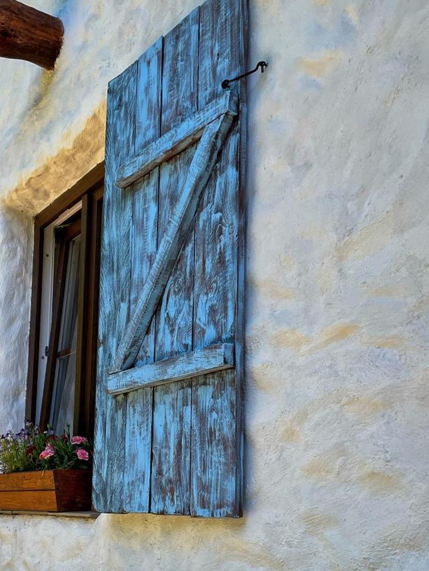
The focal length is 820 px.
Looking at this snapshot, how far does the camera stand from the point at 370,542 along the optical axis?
72.0 inches

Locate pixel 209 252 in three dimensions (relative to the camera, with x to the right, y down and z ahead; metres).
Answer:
(-0.02, -0.10, 2.48)

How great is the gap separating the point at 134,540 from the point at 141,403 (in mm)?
472

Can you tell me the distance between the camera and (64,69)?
391 centimetres

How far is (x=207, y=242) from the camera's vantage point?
2504 mm

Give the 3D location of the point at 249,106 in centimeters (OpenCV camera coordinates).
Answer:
(10, -53, 251)

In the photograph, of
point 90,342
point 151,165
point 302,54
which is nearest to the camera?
point 302,54

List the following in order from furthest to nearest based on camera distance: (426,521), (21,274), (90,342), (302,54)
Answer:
(21,274)
(90,342)
(302,54)
(426,521)

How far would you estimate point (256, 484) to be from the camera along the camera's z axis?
2174mm

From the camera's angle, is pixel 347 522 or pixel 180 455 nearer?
pixel 347 522

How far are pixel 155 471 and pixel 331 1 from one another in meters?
1.42

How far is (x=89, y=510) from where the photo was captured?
3186mm

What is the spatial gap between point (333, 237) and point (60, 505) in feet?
5.66

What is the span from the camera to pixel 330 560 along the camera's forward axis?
1.92m

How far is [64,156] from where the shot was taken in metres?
3.83

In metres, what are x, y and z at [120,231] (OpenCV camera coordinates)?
(-0.34, -0.20, 2.99)

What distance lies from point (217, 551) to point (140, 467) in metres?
0.41

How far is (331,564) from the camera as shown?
191 cm

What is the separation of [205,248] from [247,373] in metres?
0.44

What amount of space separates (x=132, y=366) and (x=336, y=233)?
93cm

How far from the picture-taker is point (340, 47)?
222cm

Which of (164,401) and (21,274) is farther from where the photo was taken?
(21,274)

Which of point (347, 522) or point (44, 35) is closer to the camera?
point (347, 522)
